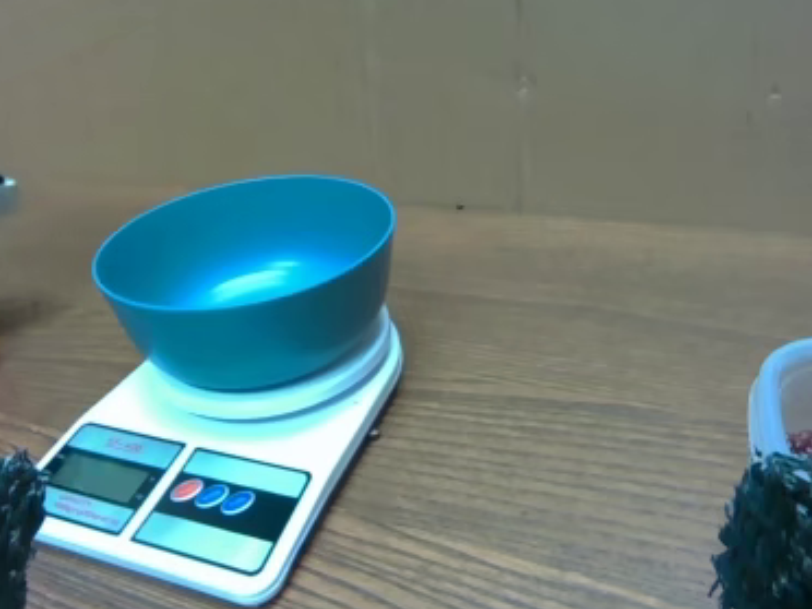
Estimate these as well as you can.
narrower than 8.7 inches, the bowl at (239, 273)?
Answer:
yep
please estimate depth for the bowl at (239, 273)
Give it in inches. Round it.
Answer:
~19 inches
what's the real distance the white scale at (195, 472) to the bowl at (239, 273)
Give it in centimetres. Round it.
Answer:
~15 centimetres
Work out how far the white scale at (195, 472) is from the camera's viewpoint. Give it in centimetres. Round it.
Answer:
~35 centimetres
